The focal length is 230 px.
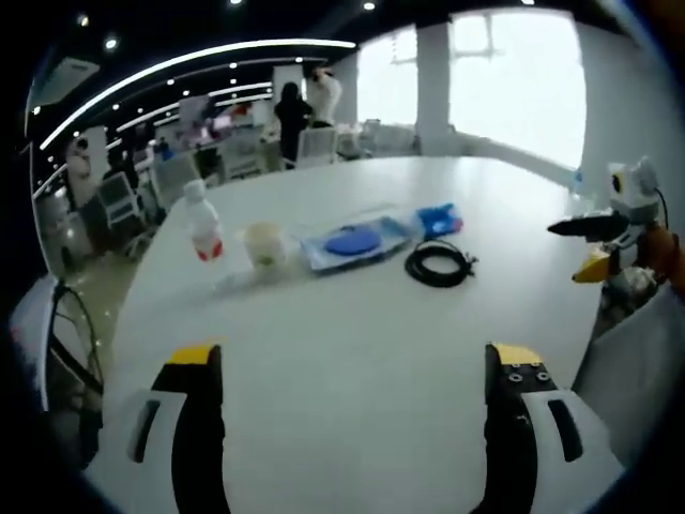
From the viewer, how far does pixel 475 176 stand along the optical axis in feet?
3.13

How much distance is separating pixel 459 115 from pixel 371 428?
298.4 cm

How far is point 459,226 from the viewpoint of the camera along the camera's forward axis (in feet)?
1.57

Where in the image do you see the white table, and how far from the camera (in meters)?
[343,343], 0.251 meters

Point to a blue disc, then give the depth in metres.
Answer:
(354, 240), 0.423 metres

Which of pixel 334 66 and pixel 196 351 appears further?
pixel 334 66

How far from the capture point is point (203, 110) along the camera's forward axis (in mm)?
2132

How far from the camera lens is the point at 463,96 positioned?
1.98 m

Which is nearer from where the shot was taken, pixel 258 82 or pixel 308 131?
pixel 308 131

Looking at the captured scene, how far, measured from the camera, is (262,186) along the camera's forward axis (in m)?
0.79

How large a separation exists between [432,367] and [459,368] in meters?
0.03

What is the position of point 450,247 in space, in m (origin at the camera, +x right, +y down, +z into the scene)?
(0.195, -0.006, 0.420)

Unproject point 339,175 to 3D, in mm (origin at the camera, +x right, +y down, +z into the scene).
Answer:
(-46, -304, 874)

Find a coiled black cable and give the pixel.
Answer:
[439, 263]

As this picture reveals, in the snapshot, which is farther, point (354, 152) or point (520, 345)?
point (354, 152)

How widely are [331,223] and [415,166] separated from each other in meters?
0.73

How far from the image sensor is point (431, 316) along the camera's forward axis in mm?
280

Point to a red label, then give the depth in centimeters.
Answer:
(215,250), 28.4 centimeters

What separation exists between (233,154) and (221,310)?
297.9 centimetres

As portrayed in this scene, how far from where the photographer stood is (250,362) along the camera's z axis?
22.2 centimetres

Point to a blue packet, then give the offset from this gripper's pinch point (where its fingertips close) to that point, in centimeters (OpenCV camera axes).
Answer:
(440, 221), offset (19.6, -11.5, 33.8)

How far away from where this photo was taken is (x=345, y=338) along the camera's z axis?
0.26 m

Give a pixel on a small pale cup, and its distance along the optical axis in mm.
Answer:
(263, 243), 302 mm
